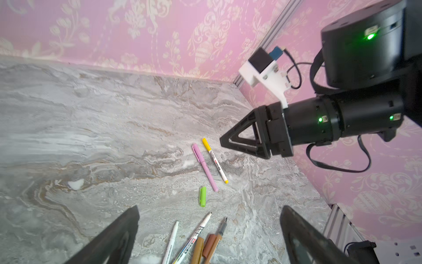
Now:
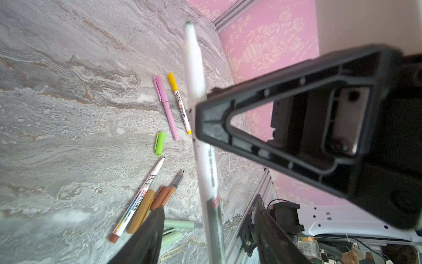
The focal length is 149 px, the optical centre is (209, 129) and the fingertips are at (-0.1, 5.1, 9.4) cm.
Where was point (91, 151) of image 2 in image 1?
[158, 210]
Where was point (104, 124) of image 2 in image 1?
[164, 190]
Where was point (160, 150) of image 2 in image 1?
[204, 202]
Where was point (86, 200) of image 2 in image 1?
[158, 247]
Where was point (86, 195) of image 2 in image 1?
[158, 244]
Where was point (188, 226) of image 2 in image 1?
out of view
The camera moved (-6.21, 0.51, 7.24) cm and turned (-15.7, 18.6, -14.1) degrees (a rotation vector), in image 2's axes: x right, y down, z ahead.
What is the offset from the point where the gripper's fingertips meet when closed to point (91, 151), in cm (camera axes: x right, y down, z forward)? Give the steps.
In image 1: (158, 210)
Lens distortion: small
Without the rotation = (158, 210) rotated by (15.7, -18.6, 14.1) degrees = (88, 152)
Shift in x = 88 - 91 = -3 px, too small to triangulate
Depth by eye ≈ 19.9 cm
Right of the camera ≈ -15.9 cm
Down from the camera ≈ 2.7 cm
From the fingertips = (right, down, depth) - fingertips = (-15.9, 2.7, 19.9) - (-0.1, 5.1, 9.4) = (-15.8, -2.4, 10.5) cm
Between the fingers? no
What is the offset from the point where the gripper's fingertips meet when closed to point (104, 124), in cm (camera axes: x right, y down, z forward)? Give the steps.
In image 1: (164, 190)
Lens distortion: small
Without the rotation = (164, 190) rotated by (15.7, -18.6, 14.1) degrees = (98, 133)
Shift in y = 133 - 124 = 9 px, too small to triangulate
Depth by eye ≈ 22.0 cm
Right of the camera = (x - centre x) × depth / focal length = (104 - 209) × 22.0 / 149 = -15.5 cm
Down from the camera = (y - centre y) × depth / focal length = (124 - 129) × 22.0 / 149 = -0.7 cm
From the fingertips = (right, down, depth) - fingertips = (-15.5, -0.7, 22.0) - (-0.1, 5.1, 9.4) = (-15.4, -5.8, 12.6) cm
Between the fingers? no
